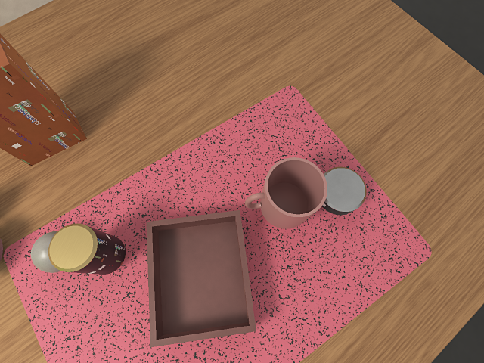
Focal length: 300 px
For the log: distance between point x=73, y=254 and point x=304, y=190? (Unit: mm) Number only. 383
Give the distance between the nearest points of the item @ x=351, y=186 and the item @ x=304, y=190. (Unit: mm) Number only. 14
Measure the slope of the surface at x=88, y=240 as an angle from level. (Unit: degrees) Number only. 1
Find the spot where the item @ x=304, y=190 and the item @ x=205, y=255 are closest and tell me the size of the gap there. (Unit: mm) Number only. 12
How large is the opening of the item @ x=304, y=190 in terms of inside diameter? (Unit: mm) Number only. 87
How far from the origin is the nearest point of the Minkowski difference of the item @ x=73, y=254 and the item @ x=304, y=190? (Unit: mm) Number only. 218
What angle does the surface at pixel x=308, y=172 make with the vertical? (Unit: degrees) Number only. 0
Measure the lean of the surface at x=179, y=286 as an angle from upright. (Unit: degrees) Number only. 90
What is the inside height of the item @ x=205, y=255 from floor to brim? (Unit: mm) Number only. 43
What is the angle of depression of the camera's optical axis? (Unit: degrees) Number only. 71
